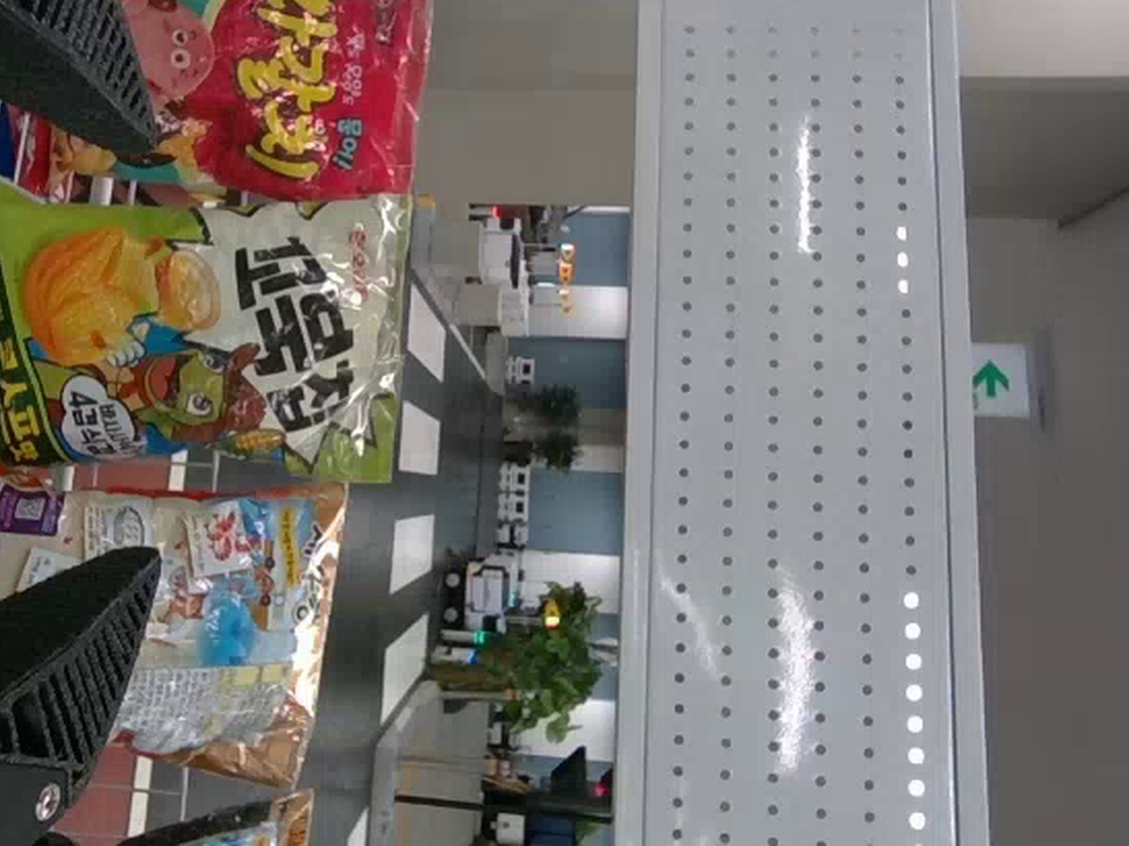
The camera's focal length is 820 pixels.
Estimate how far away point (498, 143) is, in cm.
211.9
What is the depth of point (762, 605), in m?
0.441
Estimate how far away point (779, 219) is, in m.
0.471
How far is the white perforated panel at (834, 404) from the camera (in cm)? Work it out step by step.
Physical size: about 18.9 cm
Edges: (628, 404), (971, 404)
Size in pixels = 971 - 628 = 343 px
Depth = focal length * physical size / size in pixels = 820 * 18.9 / 343 = 45.2 cm
